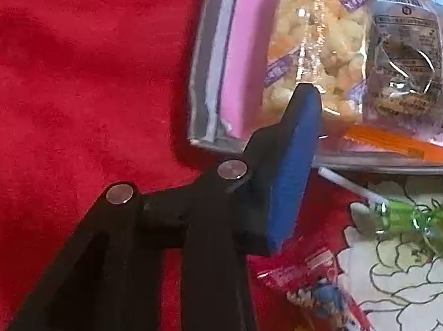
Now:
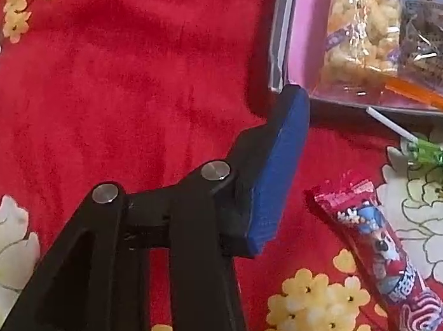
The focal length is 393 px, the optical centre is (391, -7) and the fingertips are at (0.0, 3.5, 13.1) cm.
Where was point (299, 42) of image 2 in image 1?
[237, 68]
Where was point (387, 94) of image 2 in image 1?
[348, 143]
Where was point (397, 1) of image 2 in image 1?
[364, 14]
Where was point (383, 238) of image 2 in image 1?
[345, 324]
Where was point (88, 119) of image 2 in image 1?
[1, 161]
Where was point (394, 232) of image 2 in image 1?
[360, 307]
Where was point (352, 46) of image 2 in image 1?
[300, 81]
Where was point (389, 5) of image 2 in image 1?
[353, 19]
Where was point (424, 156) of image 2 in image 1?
[398, 223]
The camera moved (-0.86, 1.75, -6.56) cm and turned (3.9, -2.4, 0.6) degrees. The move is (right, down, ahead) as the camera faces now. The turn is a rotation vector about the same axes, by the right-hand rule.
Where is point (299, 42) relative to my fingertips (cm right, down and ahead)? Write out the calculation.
In image 1: (237, 68)
Lens distortion: large, but it has little effect on this depth
Corrected for the turn = (237, 68) rotated by (-3.9, 2.4, -0.6) degrees = (254, 96)
Disparity in y = 96 - 42 = 54 px
Pixels from centre = 96 - (-7) = 103 px
Depth = (focal length * move down - pixels from centre * move ahead) / disparity = (393 * 1.75 - 103 * (-6.56)) / 54 = (687.75 - (-675.68)) / 54 = 1363.43 / 54 = 25.2 cm
Right of the camera = (x - centre x) * depth / focal length = (299 - 391) * 25.2 / 393 = -5.9 cm
Down from the camera = (y - centre y) * depth / focal length = (42 - (-7)) * 25.2 / 393 = 3.1 cm
Offset = (right, down, depth) - fingertips = (-5.9, 3.1, 25.2) - (0.0, 3.5, 13.1) = (-5.9, -0.4, 12.1) cm
Would the fingertips close on that exact spot? no
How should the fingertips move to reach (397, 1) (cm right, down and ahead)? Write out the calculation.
In image 1: (364, 14)
Lens distortion: small
Corrected for the turn = (364, 14) rotated by (-3.9, 2.4, -0.6) degrees = (381, 41)
Disparity in y = 41 - 1 = 40 px
Pixels from centre = 41 - (-7) = 48 px
Depth = (focal length * move down - pixels from centre * move ahead) / disparity = (393 * 1.75 - 48 * (-6.56)) / 40 = (687.75 - (-314.88)) / 40 = 1002.63 / 40 = 25.1 cm
Right of the camera = (x - centre x) * depth / focal length = (397 - 391) * 25.1 / 393 = 0.4 cm
Down from the camera = (y - centre y) * depth / focal length = (1 - (-7)) * 25.1 / 393 = 0.5 cm
Offset = (right, down, depth) - fingertips = (0.4, 0.5, 25.1) - (0.0, 3.5, 13.1) = (0.4, -3.0, 12.0) cm
Would the fingertips close on that exact spot? no
